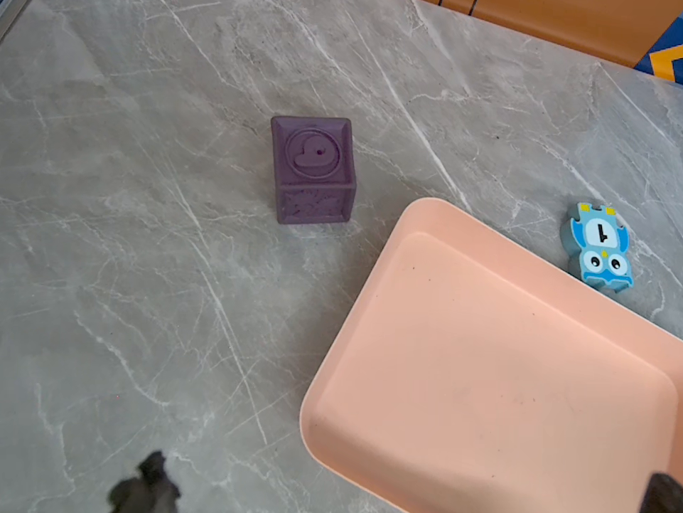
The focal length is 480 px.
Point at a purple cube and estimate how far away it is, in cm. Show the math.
Pixel: (311, 141)
Edge pixels: (275, 171), (353, 166)
Size in pixels = √((353 − 275)² + (171 − 166)²) = 78 px
Real size ≈ 5.3 cm
Depth = focal length × real size ÷ size in pixels = 480 × 5.3 ÷ 78 = 32.6 cm
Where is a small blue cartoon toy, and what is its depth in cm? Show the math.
Pixel: (595, 239)
Edge pixels: (567, 250), (629, 244)
Size in pixels = √((629 − 567)² + (250 − 244)²) = 62 px
Real size ≈ 5.4 cm
Depth = focal length × real size ÷ size in pixels = 480 × 5.4 ÷ 62 = 41.8 cm
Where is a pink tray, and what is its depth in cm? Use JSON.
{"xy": [501, 402], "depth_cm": 34.5}
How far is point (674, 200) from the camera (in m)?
0.461
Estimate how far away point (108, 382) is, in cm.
29.4
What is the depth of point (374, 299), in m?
0.352
